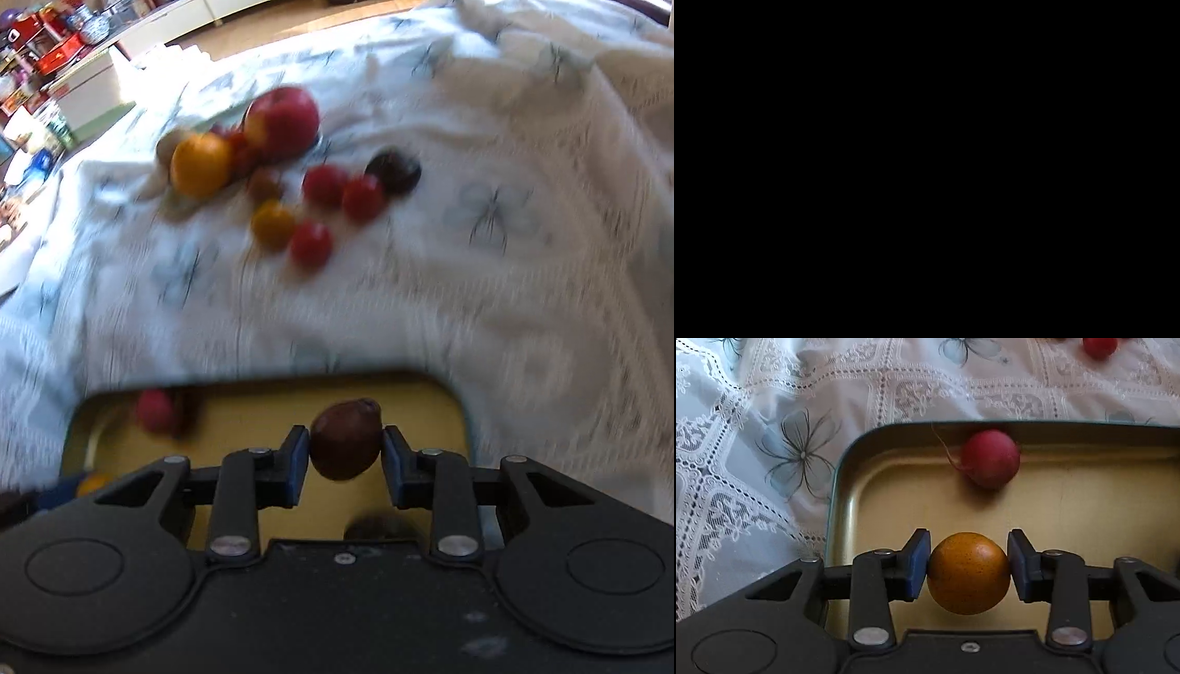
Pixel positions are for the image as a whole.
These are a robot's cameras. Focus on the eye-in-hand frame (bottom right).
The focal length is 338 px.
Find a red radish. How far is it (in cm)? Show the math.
Location: (991, 457)
Edge pixels: (956, 468), (1020, 452)
Apparent size = √((1020 − 956)² + (468 − 452)²) = 66 px
Actual size ≈ 4.0 cm
Depth = focal length × actual size ÷ apparent size = 338 × 4.0 ÷ 66 = 20.5 cm
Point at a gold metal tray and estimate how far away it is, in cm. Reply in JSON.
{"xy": [1103, 497], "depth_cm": 22.7}
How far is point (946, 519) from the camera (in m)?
0.208
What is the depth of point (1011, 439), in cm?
22.2
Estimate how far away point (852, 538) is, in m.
0.190
